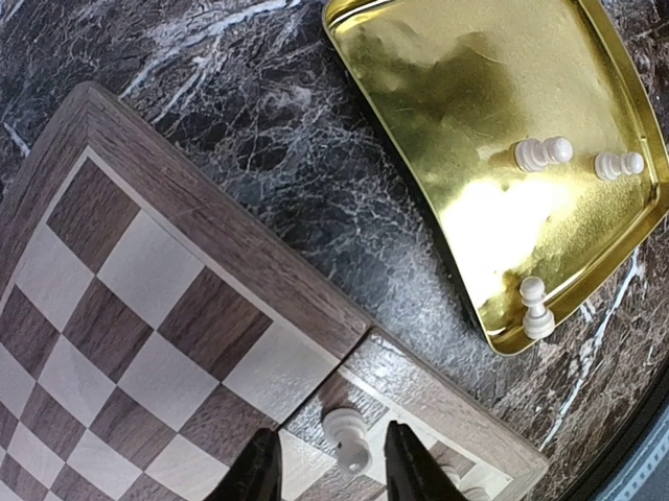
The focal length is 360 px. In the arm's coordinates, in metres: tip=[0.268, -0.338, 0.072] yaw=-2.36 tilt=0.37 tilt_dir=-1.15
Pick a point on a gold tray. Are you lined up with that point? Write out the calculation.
Gold tray: pixel (463, 78)
Spot straight below the gripper: (321, 394)
Offset right in the image ≈ 0.069 m
Offset up in the image ≈ 0.126 m
Image right, in the arm's axes = (cos(yaw), sin(yaw)) = (cos(-2.36), sin(-2.36)) = (-0.710, -0.704)
Image up, in the arm's axes = (-sin(yaw), cos(yaw)) = (0.704, -0.710)
Move = offset right × image right + offset up × image up = 0.069 × (-0.710, -0.704) + 0.126 × (0.704, -0.710) = (0.040, -0.138) m
Goal = tip + move = (0.268, -0.338) + (0.040, -0.138) = (0.308, -0.476) m
Distance to move = √(0.040² + (-0.138)²) = 0.144 m
Lined up (within 0.02 m)? 0.144 ≥ 0.02, so no
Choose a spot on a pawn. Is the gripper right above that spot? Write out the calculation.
Pawn: pixel (539, 320)
Spot straight below the gripper: (321, 394)
Offset right in the image ≈ 0.100 m
Offset up in the image ≈ 0.016 m
Image right, in the arm's axes = (cos(yaw), sin(yaw)) = (cos(-2.36), sin(-2.36)) = (-0.710, -0.704)
Image up, in the arm's axes = (-sin(yaw), cos(yaw)) = (0.704, -0.710)
Move = offset right × image right + offset up × image up = 0.100 × (-0.710, -0.704) + 0.016 × (0.704, -0.710) = (-0.060, -0.082) m
Goal = tip + move = (0.268, -0.338) + (-0.060, -0.082) = (0.208, -0.420) m
Distance to move = √((-0.060)² + (-0.082)²) = 0.102 m
Lined up (within 0.02 m)? 0.102 ≥ 0.02, so no
